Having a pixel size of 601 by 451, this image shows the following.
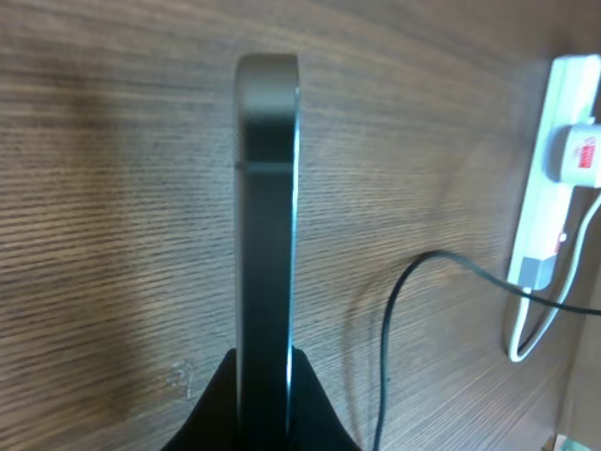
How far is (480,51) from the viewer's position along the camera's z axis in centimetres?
27.2

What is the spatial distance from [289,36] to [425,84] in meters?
0.104

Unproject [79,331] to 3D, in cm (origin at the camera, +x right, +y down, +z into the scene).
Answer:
(-7.2, 3.4, 12.6)

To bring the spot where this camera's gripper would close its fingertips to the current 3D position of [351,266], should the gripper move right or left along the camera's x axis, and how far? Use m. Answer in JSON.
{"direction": "right", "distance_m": 0.036}

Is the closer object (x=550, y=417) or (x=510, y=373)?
(x=510, y=373)

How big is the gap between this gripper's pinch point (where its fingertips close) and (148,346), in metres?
0.069

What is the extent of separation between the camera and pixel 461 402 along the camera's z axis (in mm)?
389

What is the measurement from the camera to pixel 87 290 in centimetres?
12.5

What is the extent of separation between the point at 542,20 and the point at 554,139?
0.095m

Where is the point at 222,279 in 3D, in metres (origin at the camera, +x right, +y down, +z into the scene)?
(-0.032, 0.022, 0.163)

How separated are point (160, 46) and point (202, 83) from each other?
1.8 centimetres

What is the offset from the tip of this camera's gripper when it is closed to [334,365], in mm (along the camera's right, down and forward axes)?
(28, 45, 137)

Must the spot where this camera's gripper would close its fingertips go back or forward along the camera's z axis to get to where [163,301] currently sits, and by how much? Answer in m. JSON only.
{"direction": "forward", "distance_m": 0.051}

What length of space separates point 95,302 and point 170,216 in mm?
38

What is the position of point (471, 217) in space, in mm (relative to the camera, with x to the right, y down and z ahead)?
(127, -6, 315)

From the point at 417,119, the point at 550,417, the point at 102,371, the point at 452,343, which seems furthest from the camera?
the point at 550,417

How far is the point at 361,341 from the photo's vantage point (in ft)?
0.804

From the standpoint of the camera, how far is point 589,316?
28.28 inches

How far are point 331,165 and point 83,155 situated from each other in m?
0.111

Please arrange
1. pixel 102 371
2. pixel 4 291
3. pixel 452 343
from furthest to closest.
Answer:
pixel 452 343
pixel 102 371
pixel 4 291

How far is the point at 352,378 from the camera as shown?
0.247m

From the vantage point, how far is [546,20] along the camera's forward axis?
1.096ft

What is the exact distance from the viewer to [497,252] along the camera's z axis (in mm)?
367

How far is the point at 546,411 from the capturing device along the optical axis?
67.0 cm

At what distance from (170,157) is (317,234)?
0.085 m

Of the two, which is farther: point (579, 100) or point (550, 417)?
point (550, 417)
